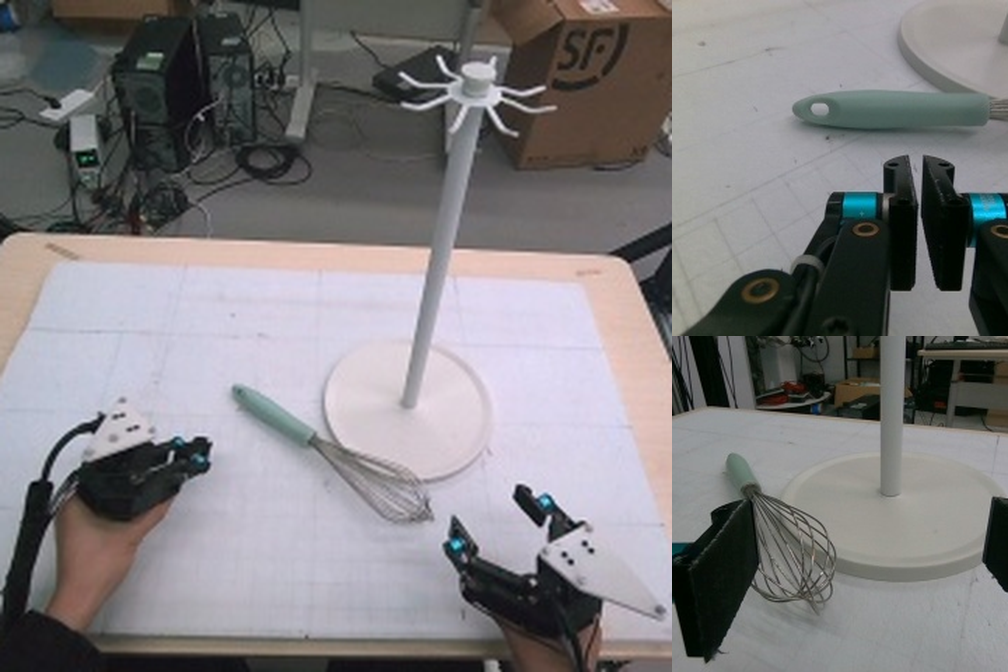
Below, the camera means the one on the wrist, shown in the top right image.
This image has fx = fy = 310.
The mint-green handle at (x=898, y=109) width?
2.4 centimetres
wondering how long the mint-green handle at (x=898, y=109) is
12.9 centimetres
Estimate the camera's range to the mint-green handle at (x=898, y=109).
19.8 centimetres
